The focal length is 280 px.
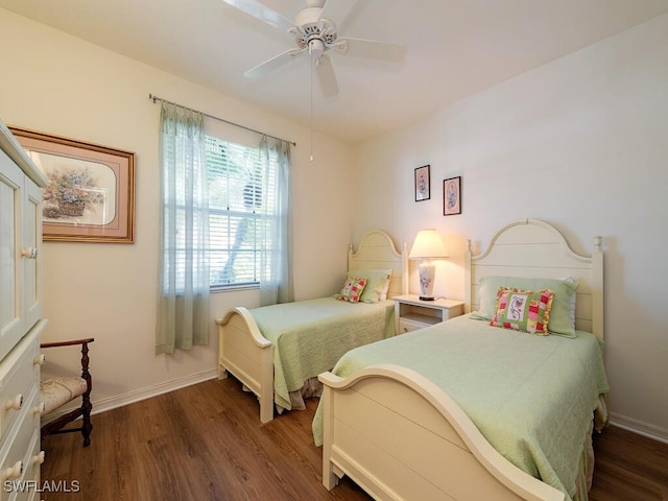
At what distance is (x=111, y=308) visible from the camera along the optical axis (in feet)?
7.16

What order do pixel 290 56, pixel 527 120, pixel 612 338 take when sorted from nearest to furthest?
1. pixel 290 56
2. pixel 612 338
3. pixel 527 120

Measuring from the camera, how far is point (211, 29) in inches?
76.4

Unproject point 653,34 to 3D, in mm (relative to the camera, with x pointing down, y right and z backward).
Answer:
(-1430, 2122, -1871)

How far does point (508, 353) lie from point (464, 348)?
0.22m

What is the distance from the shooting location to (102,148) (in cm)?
214

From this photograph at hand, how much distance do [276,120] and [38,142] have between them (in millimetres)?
1987

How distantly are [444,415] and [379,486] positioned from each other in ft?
1.84

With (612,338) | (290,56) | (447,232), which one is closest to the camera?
(290,56)

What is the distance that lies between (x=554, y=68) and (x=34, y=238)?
11.6ft

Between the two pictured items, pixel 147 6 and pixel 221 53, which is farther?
pixel 221 53

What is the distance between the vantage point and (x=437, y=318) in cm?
285

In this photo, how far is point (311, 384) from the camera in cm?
232

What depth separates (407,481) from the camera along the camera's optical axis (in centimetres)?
116

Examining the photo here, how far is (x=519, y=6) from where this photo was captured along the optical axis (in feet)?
5.69

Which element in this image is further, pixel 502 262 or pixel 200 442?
pixel 502 262

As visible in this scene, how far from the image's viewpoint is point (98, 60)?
214 cm

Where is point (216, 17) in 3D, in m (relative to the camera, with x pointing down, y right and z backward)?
(-1.52, -0.76, -1.84)

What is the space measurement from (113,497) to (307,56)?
295 cm

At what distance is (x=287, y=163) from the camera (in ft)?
10.4

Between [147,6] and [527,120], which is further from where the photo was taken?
[527,120]

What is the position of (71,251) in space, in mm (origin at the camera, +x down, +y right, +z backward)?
(4, -1887, -2027)

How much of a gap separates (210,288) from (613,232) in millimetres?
3270
